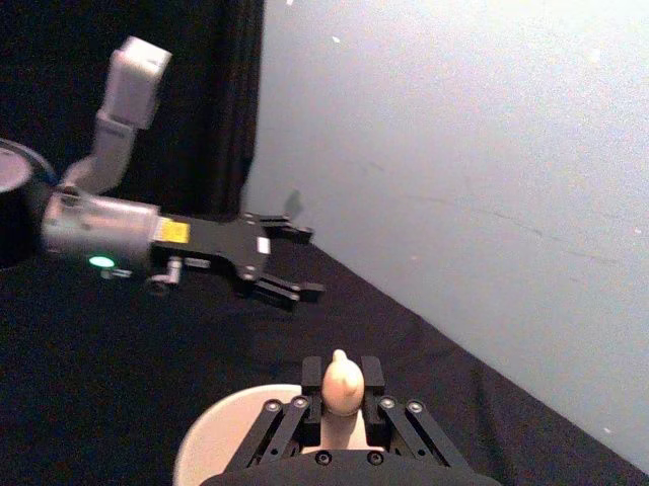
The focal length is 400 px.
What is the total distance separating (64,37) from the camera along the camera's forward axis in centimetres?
76.5

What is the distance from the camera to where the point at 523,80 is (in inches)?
17.61

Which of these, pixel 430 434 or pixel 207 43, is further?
pixel 207 43

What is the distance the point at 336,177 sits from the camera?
727mm

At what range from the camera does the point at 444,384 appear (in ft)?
1.45

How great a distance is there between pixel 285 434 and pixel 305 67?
2.535 ft

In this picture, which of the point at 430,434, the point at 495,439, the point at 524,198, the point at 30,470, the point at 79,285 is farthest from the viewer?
the point at 79,285

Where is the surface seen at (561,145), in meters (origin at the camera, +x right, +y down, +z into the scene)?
(0.254, -0.104, 0.421)

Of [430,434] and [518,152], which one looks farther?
[518,152]

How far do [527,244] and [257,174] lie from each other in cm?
66.6

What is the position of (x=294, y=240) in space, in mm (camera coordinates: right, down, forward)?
(-29, -3, 412)

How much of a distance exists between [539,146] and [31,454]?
0.54m

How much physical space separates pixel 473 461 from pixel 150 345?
1.076 feet

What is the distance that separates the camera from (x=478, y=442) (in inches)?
14.50

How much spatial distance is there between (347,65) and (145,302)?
499 mm

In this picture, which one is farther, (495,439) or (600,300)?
(600,300)

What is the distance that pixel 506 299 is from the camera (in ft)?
1.58

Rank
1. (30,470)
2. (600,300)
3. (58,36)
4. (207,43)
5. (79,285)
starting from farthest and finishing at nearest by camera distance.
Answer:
(207,43) > (58,36) > (79,285) > (600,300) > (30,470)

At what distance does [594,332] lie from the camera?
407 millimetres

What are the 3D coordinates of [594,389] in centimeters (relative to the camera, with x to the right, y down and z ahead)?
(28.2, 15.2, 41.0)

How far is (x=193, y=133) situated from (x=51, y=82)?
0.29 metres

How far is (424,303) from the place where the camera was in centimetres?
58.3

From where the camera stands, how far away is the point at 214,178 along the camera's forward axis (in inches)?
37.76
